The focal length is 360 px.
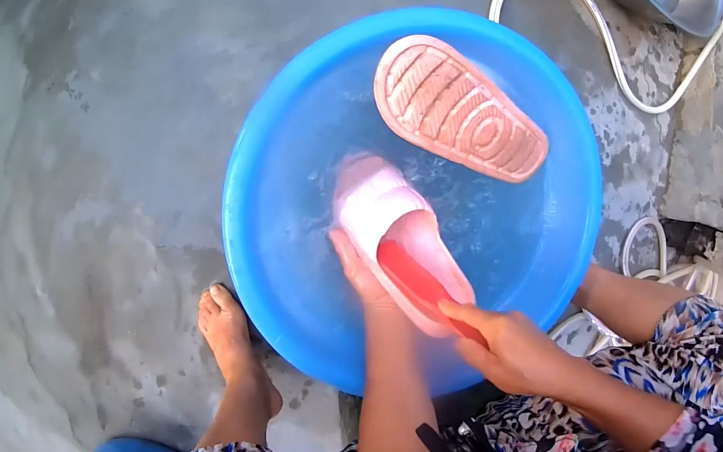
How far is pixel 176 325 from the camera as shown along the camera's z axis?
546 mm

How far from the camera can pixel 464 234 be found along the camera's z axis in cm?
45.4

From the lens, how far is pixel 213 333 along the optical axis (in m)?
0.513

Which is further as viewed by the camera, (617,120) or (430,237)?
(617,120)

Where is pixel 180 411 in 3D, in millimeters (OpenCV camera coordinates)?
(-372, 340, 575)

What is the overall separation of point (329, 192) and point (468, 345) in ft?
0.739

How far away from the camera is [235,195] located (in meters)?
0.322

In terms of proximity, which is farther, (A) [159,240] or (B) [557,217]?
(A) [159,240]

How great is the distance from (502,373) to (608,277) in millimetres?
291

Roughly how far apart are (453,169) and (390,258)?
5.28 inches

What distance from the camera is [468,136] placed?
38.4 centimetres

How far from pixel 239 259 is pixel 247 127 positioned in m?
0.125

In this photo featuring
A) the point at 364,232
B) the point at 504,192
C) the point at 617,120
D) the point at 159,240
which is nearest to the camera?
the point at 364,232

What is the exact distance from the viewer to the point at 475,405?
19.20 inches

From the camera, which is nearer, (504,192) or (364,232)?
(364,232)

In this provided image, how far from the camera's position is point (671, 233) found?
66.2 cm

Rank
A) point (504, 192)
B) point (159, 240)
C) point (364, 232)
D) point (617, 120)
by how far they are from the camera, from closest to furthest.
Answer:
point (364, 232), point (504, 192), point (159, 240), point (617, 120)

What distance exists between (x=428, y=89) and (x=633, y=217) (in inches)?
25.79

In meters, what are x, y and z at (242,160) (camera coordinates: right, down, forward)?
(-0.111, -0.060, 0.316)

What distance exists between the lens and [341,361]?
42.0cm

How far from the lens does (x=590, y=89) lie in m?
0.571

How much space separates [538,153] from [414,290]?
0.241m

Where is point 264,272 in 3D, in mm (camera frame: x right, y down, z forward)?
(-104, 47, 373)
